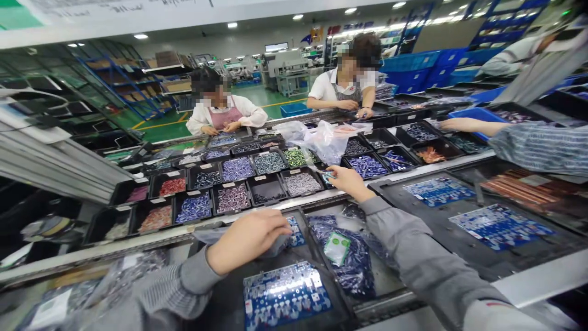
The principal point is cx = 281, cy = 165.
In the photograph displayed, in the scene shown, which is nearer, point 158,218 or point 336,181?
point 336,181

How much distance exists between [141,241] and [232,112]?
3.337 ft

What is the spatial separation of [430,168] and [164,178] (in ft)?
3.323

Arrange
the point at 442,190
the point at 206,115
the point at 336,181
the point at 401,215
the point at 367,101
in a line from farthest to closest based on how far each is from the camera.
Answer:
the point at 206,115
the point at 367,101
the point at 442,190
the point at 336,181
the point at 401,215

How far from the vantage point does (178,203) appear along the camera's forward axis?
0.495 metres

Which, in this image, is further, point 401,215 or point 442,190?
point 442,190

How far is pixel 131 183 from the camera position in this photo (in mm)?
574

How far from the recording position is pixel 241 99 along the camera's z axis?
1062mm

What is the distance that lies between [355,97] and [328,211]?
3.674 ft

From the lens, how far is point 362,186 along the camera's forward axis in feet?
1.229

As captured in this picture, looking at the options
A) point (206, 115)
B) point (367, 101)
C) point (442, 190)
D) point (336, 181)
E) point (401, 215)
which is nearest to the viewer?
point (401, 215)

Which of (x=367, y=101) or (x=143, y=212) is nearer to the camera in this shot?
(x=143, y=212)

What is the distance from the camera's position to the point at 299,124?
660mm

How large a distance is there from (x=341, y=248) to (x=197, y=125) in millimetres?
1210

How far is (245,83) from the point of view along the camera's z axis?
7.652 metres

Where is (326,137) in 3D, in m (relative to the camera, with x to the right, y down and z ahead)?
(0.144, -0.119, 0.469)

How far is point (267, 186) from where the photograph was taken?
563 mm

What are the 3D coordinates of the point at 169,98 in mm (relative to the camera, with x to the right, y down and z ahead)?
(-3827, -3010, 4958)

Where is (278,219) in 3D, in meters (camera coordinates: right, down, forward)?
(-0.004, 0.114, 0.233)

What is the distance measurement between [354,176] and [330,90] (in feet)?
3.349

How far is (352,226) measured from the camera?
0.482m

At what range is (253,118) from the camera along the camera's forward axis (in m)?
0.985

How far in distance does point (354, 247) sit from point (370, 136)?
0.636 meters
